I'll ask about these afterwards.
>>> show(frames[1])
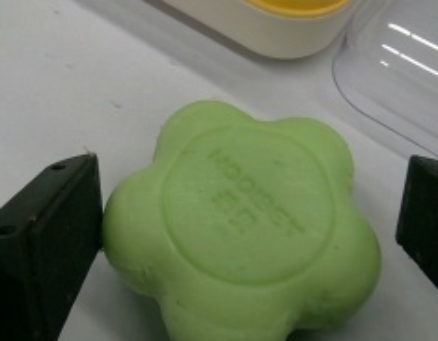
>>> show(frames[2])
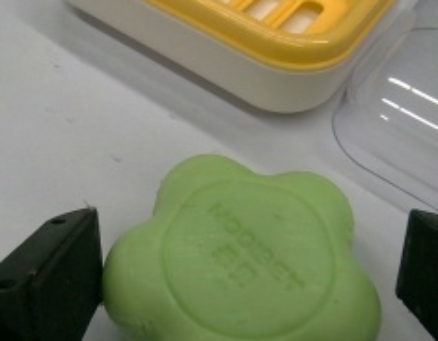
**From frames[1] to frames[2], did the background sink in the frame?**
yes

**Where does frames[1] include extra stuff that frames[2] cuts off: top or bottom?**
bottom

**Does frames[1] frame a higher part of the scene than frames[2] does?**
no

